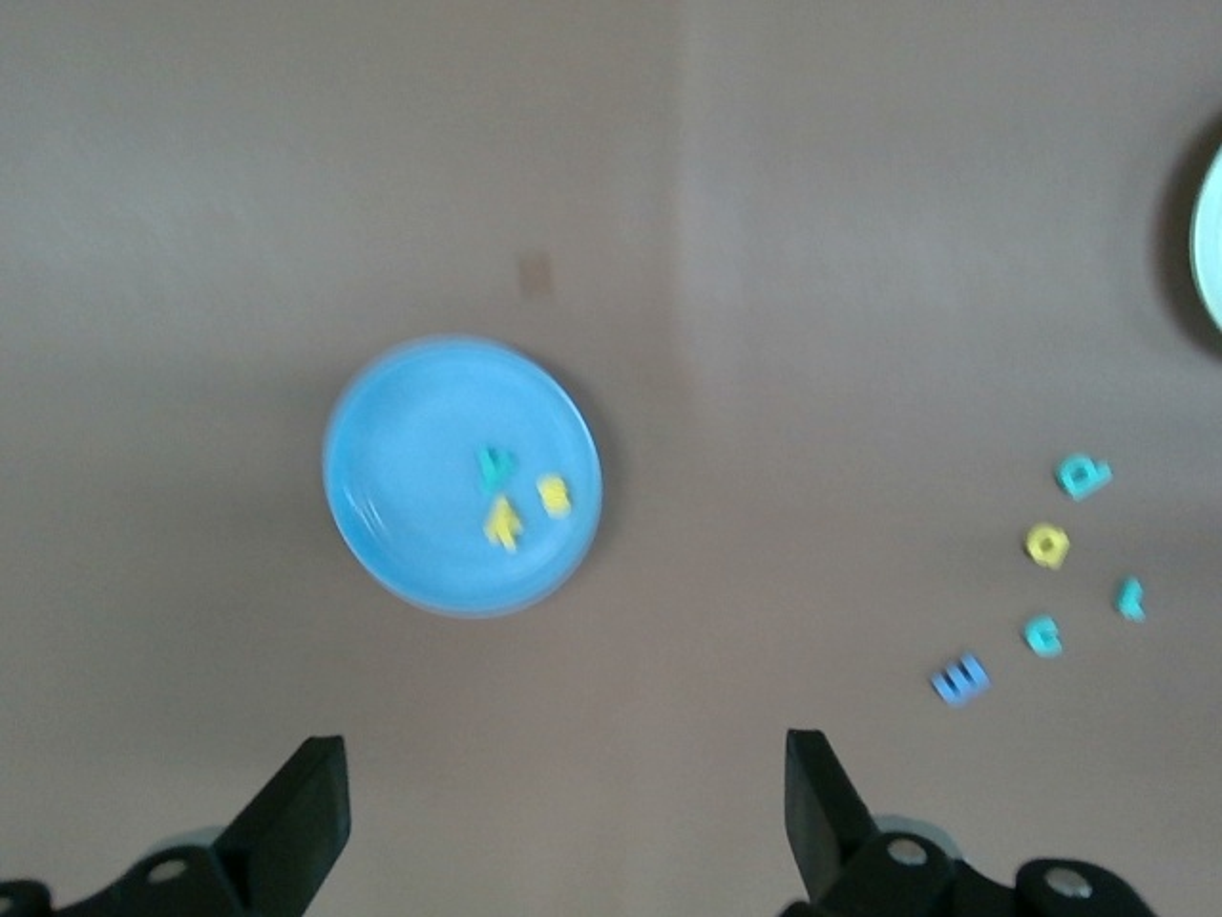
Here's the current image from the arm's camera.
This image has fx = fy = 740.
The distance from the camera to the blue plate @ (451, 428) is 53.9 centimeters.
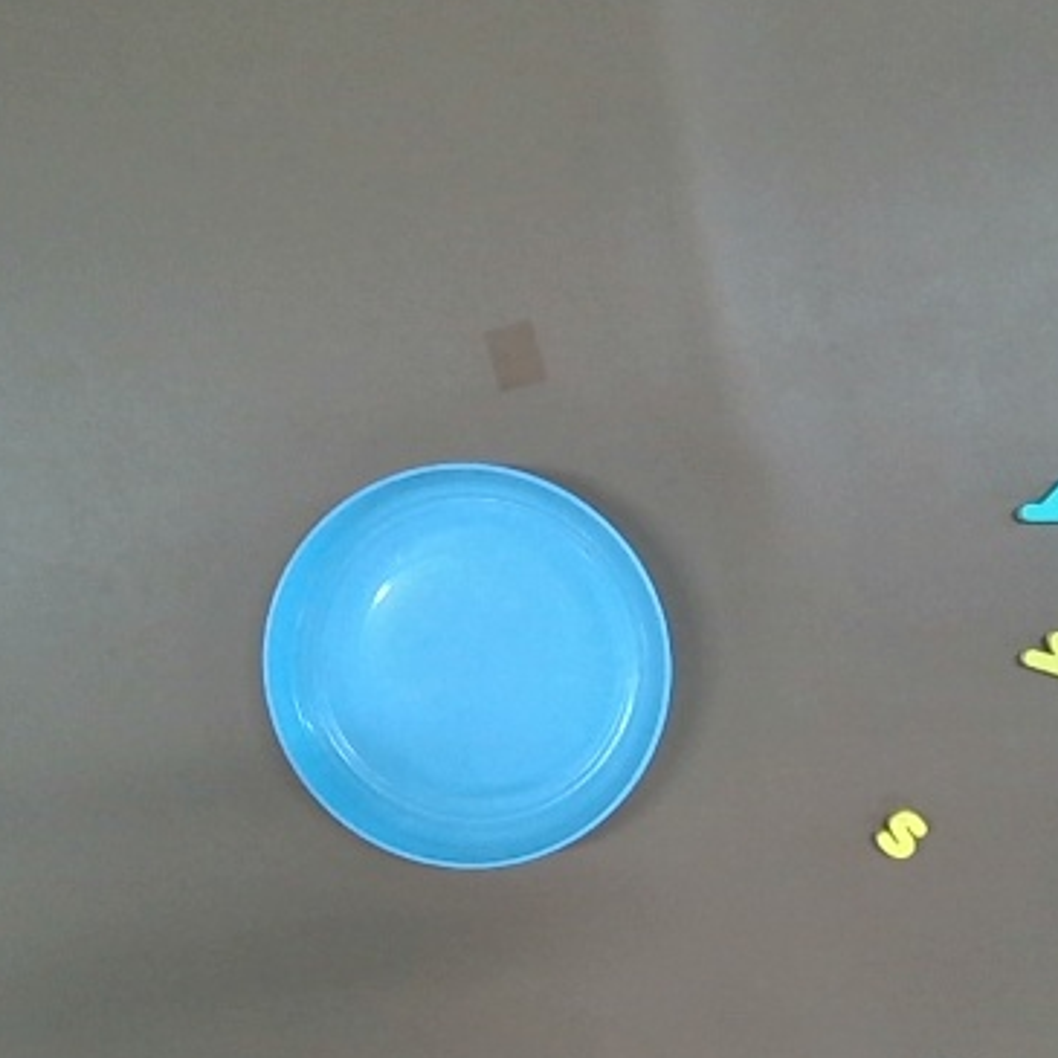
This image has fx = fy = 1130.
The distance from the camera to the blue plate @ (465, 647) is 56.0 centimeters.
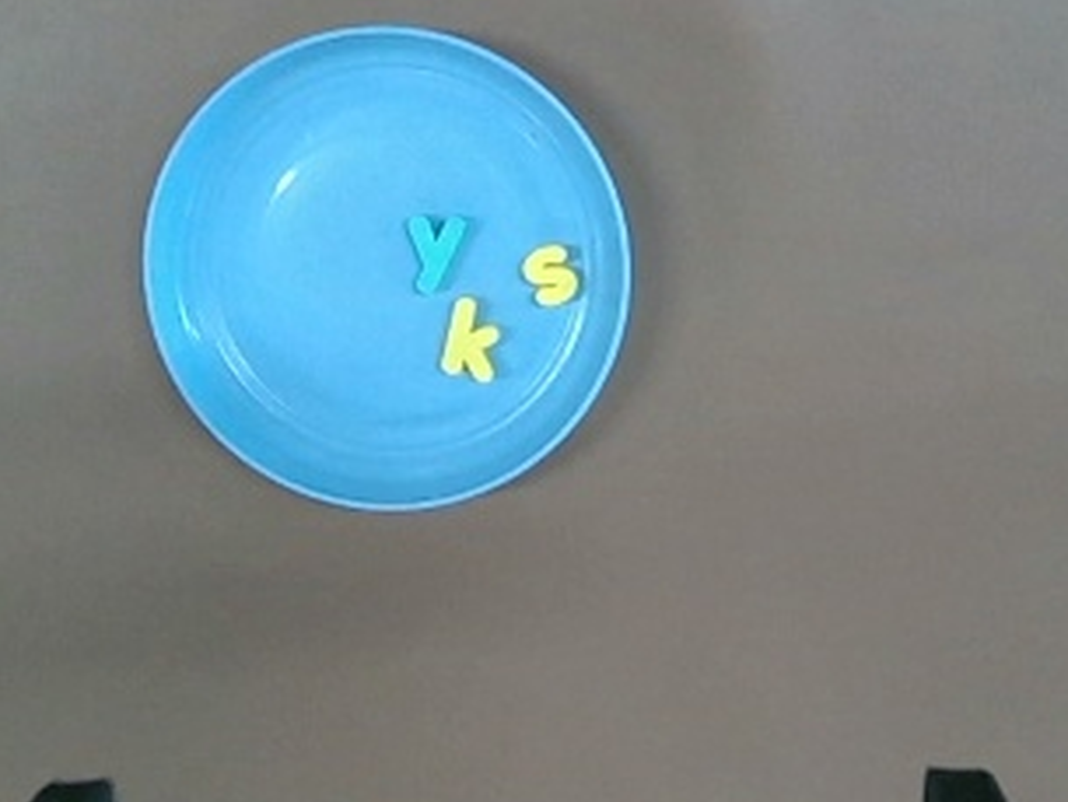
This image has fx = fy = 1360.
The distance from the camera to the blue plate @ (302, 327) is 57.1 centimeters.
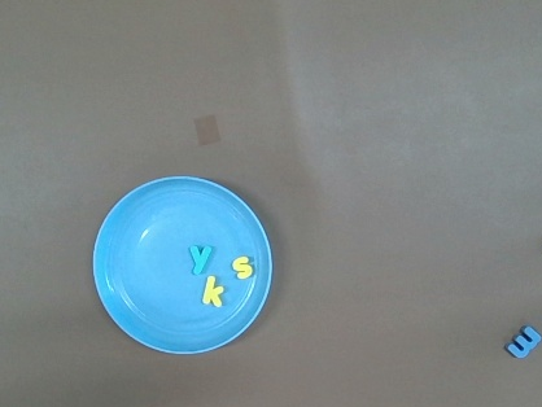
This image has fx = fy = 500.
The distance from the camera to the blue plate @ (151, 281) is 57.6 centimeters.
